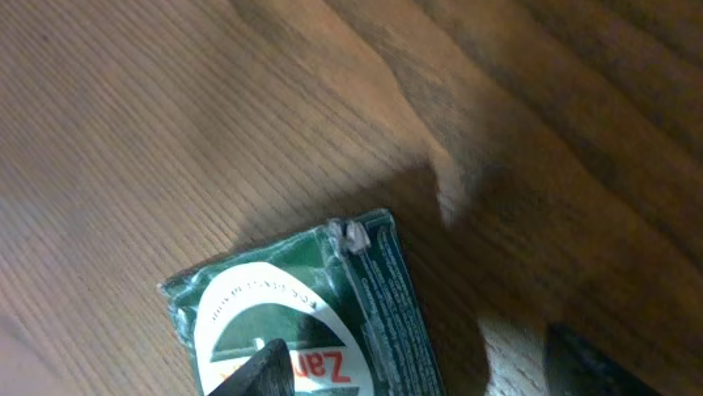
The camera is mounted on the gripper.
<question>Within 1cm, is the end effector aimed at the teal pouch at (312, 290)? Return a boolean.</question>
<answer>False</answer>
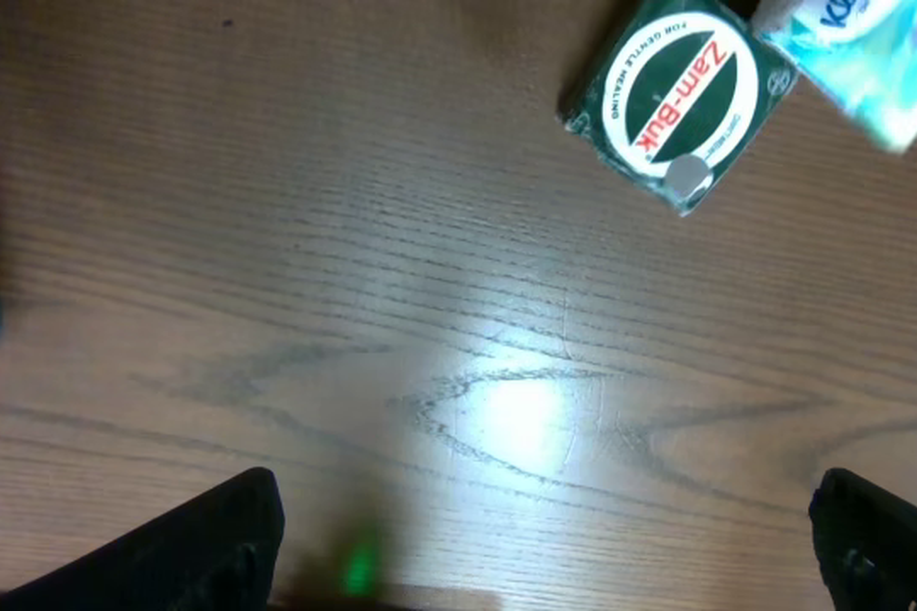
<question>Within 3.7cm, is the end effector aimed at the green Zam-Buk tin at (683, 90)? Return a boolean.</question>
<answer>False</answer>
